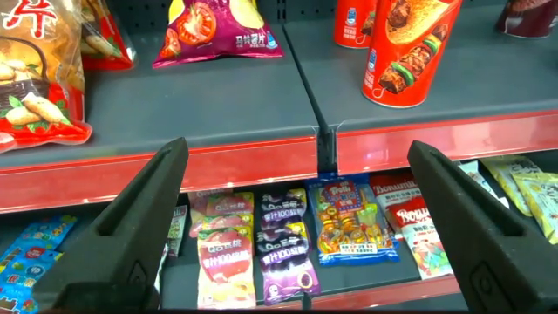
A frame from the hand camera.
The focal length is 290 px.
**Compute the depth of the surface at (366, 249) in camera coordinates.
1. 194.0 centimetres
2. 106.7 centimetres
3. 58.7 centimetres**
3. 58.7 centimetres

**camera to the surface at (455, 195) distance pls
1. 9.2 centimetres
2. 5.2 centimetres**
1. 9.2 centimetres

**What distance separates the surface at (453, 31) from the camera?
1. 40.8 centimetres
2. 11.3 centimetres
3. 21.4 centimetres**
1. 40.8 centimetres

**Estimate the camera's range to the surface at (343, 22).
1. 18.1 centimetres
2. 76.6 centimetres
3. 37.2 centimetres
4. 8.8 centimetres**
3. 37.2 centimetres

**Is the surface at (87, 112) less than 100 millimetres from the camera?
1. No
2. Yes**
1. No

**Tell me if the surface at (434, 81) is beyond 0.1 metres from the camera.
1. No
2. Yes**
2. Yes

